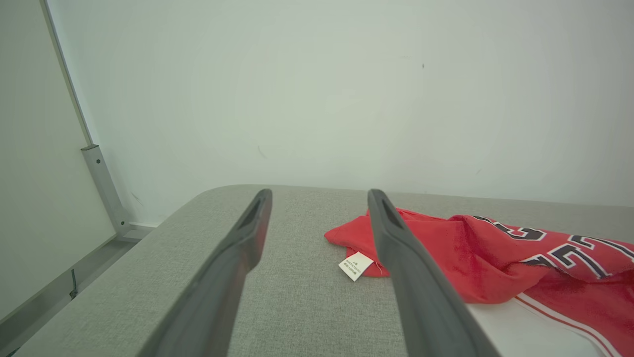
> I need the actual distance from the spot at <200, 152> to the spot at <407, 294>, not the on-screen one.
Looks like 69.9 centimetres.
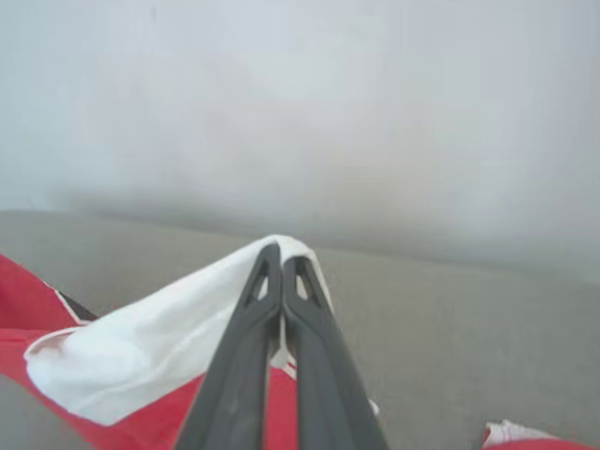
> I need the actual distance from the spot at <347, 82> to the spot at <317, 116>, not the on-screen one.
Looks like 5.2 centimetres.
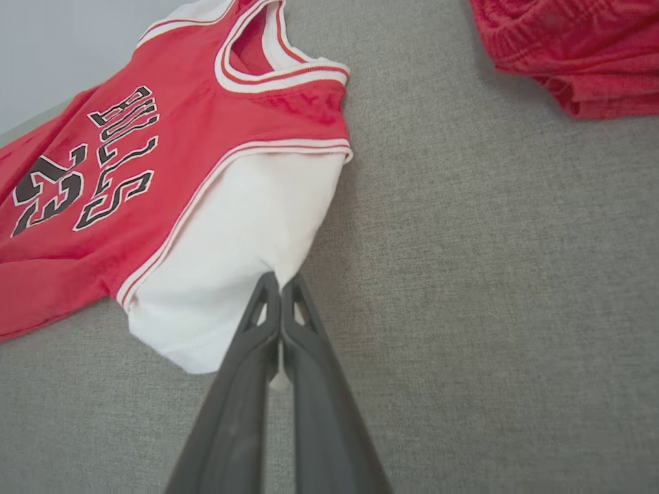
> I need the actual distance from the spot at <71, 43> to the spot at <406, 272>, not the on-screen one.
Looks like 65.8 centimetres.
